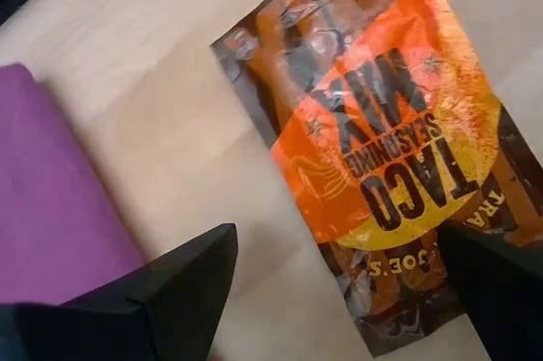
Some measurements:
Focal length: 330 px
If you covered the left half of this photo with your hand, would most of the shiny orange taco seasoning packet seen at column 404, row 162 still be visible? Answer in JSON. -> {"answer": "yes"}
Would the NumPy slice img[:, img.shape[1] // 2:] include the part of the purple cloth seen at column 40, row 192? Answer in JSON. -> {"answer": "no"}
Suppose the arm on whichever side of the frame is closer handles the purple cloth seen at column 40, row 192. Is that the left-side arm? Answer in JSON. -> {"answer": "yes"}
